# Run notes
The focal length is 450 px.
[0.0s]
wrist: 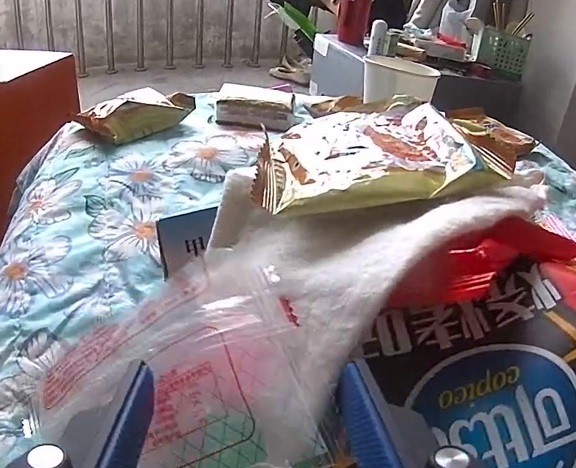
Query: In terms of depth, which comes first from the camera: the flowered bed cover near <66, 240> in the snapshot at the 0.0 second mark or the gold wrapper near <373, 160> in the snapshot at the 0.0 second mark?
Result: gold wrapper
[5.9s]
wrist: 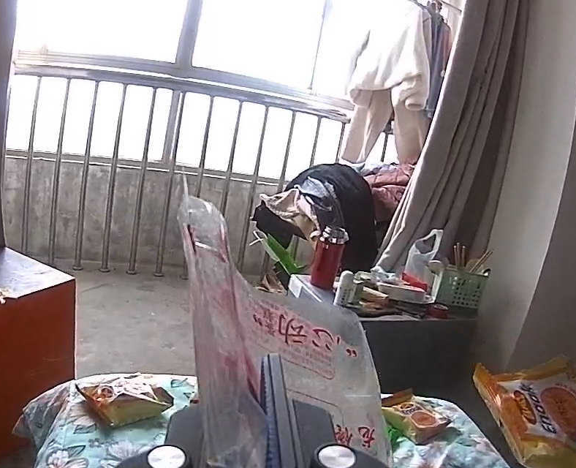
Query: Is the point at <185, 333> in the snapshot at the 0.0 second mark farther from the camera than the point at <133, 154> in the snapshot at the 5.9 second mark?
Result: no
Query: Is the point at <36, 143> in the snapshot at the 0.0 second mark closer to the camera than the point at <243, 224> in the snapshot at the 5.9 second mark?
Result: yes
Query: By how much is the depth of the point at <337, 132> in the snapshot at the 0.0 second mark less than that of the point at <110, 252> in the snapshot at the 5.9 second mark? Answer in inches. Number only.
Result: 80.5
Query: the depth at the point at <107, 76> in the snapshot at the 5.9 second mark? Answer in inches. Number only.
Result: 77.9
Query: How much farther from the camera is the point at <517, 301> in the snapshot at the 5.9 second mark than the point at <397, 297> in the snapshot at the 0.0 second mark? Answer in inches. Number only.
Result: 49.4
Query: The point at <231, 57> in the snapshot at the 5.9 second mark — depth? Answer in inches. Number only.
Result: 93.2
